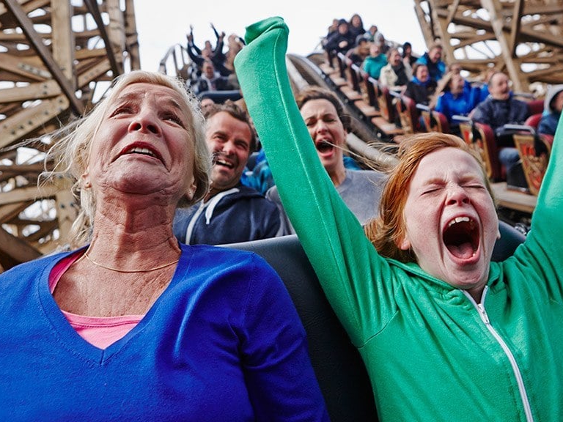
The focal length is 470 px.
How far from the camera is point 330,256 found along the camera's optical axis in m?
0.81

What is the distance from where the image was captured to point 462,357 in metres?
0.71

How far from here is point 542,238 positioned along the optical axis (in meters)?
0.88

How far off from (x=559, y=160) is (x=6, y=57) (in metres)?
2.96

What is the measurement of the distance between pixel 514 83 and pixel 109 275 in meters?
5.68

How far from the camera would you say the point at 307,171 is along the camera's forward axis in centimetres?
85

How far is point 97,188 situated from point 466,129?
371 centimetres

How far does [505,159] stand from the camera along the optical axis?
137 inches

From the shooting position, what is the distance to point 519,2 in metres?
4.53

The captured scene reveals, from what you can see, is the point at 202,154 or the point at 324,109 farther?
the point at 324,109

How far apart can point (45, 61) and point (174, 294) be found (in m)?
2.47

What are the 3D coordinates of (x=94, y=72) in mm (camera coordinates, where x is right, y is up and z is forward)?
(-1426, 1060, 3701)

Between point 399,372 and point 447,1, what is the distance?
908 cm

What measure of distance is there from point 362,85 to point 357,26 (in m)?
2.38

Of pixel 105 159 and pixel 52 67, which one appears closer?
pixel 105 159

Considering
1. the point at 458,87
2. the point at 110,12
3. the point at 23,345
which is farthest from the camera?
the point at 458,87

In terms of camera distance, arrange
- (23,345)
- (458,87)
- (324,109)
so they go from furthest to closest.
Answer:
1. (458,87)
2. (324,109)
3. (23,345)

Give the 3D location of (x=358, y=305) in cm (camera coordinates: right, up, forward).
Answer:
(13, -16, 79)

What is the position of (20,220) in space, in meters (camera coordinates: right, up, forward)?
(-2.69, -0.10, 5.01)

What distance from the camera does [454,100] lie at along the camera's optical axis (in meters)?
5.43

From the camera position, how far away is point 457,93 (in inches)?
213

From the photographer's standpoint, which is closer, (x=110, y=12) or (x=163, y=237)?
(x=163, y=237)

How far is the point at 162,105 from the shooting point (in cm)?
89
